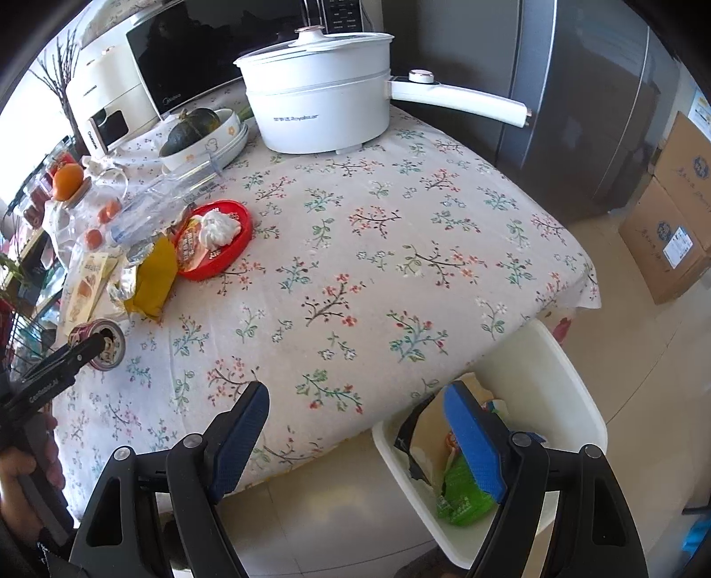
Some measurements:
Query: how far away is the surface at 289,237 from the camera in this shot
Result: 28.4 cm
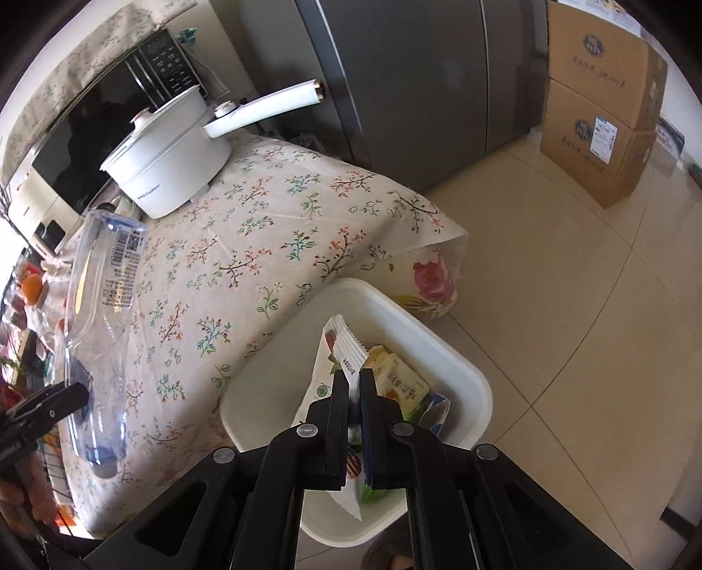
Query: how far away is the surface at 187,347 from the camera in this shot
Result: 24.9 cm
